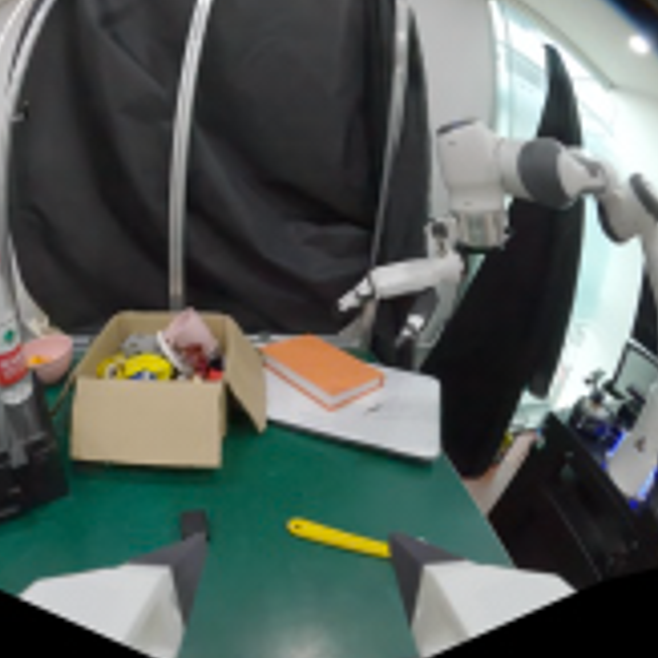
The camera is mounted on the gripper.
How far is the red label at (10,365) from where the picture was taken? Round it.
Around 13 inches.
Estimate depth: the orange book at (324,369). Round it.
Around 29 inches.
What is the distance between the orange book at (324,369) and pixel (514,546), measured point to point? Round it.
Around 31 inches.
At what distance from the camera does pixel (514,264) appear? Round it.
Around 43 inches.
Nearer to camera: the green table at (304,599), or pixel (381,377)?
The green table at (304,599).
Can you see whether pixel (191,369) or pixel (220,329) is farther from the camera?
Pixel (220,329).
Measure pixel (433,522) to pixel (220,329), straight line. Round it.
Around 22 inches.
